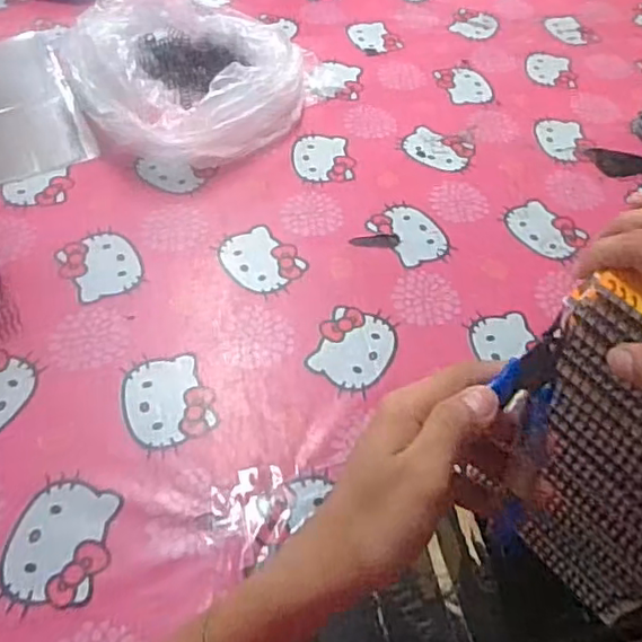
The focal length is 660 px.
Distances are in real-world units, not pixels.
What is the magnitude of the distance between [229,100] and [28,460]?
1.306ft

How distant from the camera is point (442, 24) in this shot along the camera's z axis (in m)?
0.958

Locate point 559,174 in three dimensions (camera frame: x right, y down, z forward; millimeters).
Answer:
(292, -184, 801)

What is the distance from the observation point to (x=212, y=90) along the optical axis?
693 millimetres

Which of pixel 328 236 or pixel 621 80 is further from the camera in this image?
pixel 621 80

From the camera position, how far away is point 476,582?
562 mm

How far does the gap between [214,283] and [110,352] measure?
0.380 ft

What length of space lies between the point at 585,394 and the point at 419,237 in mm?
345

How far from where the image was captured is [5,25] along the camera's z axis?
843 millimetres

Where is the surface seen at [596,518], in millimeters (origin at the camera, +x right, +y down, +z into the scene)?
(175, 118, 469)

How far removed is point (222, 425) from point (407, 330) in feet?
0.645

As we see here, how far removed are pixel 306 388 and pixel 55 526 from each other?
21.9 cm

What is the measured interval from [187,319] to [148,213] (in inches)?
5.56

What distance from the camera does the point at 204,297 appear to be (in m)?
0.648

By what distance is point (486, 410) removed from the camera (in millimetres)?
342

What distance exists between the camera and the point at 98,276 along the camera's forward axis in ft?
2.136

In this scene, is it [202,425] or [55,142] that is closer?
[202,425]

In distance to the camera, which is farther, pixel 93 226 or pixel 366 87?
pixel 366 87

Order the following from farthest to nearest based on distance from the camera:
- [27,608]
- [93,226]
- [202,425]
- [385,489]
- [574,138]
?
[574,138]
[93,226]
[202,425]
[27,608]
[385,489]

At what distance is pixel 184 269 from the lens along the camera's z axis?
0.664 m

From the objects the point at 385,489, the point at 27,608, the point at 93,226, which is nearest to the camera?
the point at 385,489

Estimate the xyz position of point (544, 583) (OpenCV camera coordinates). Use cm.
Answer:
(16.8, 18.8, 56.8)

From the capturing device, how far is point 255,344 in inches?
24.81
